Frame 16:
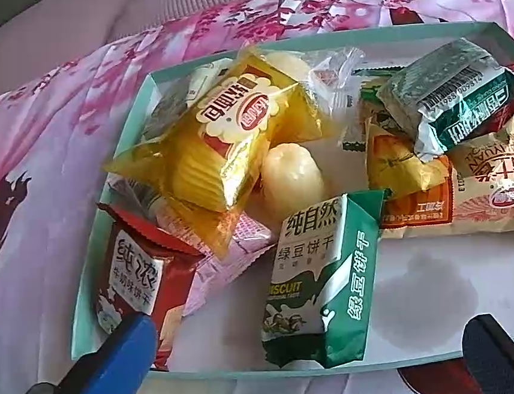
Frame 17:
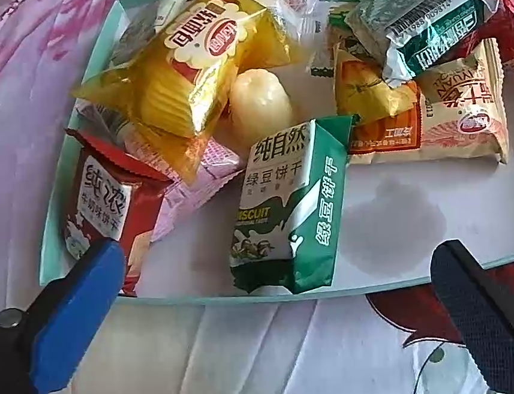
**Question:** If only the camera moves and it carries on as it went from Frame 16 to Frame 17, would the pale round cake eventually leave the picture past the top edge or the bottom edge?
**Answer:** the top edge

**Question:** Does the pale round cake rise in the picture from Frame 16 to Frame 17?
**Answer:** yes

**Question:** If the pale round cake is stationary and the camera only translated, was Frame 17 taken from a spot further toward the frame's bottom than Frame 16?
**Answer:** yes

